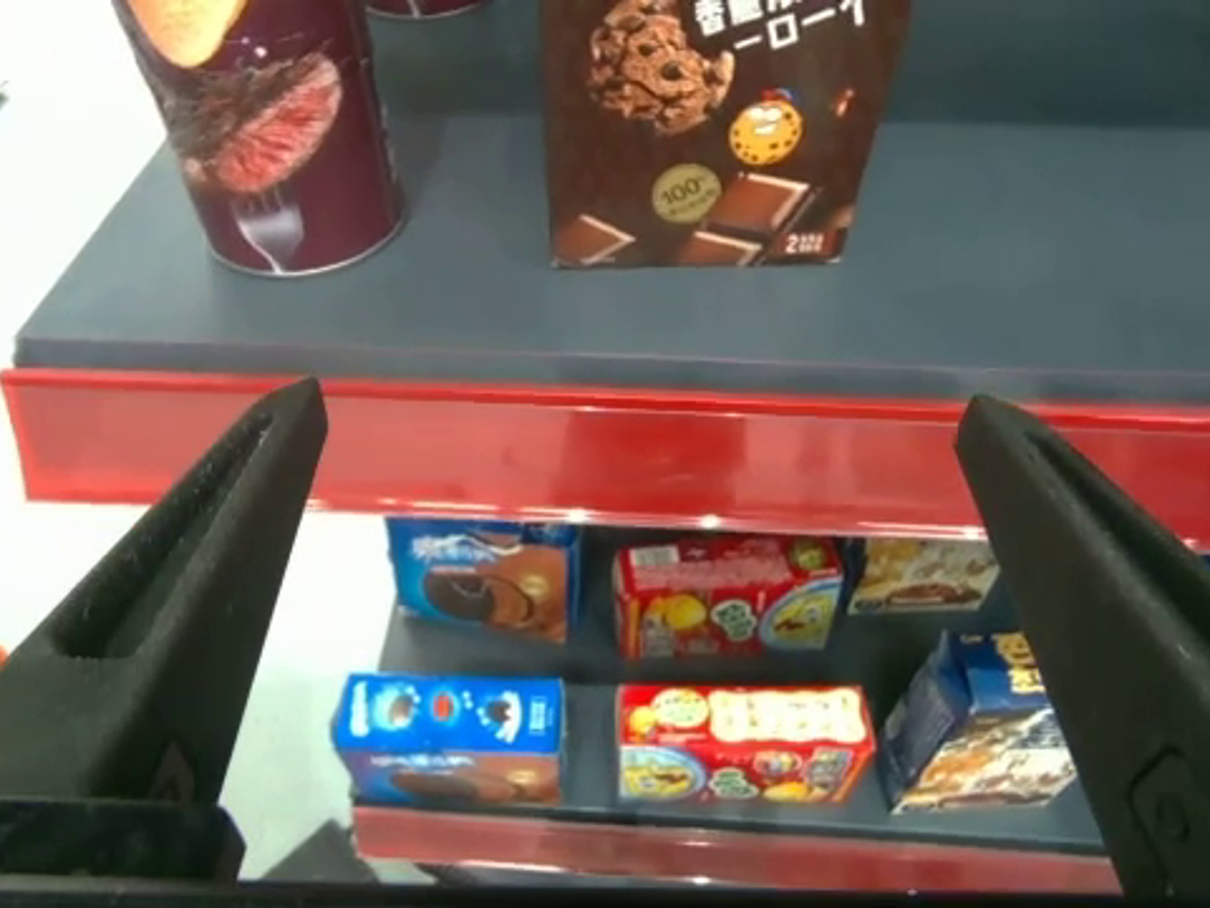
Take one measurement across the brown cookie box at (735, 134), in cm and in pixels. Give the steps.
Real size ≈ 8.5 cm
Opposite edges: (545, 134), (873, 134)
Apparent size = 873 − 545 = 328 px
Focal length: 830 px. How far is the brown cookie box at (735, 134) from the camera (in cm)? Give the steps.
Depth = focal length × real size / apparent size = 830 × 8.5 / 328 = 21.5 cm
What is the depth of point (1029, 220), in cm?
25.2
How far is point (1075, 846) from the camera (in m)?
0.487
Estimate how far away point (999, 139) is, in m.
0.282
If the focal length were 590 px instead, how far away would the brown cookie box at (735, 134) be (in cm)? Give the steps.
Depth = focal length × real size / apparent size = 590 × 8.5 / 328 = 15.3 cm
